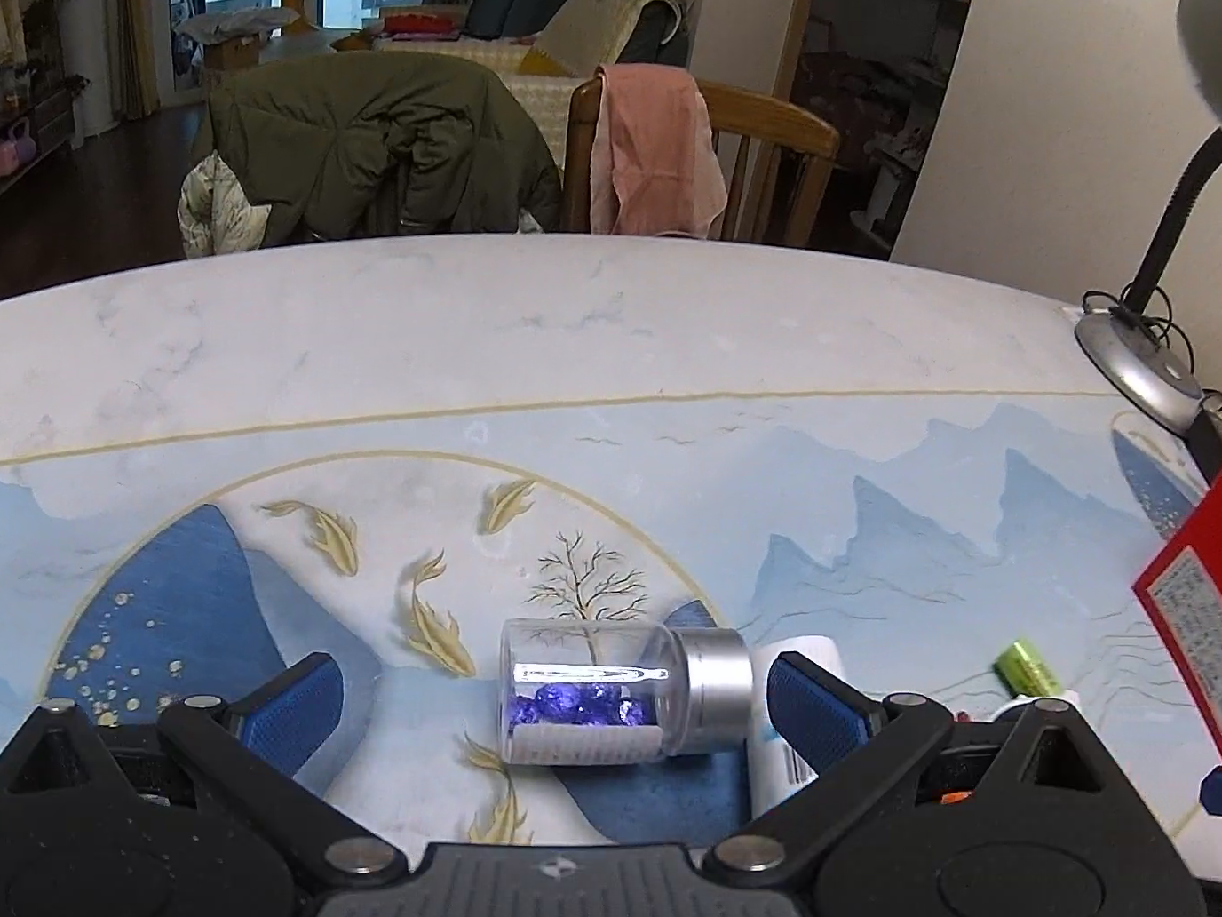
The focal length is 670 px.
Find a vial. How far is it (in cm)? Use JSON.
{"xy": [585, 691], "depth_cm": 16.6}
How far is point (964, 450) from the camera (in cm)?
32.0
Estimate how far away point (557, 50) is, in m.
1.845
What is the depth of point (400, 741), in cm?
18.6
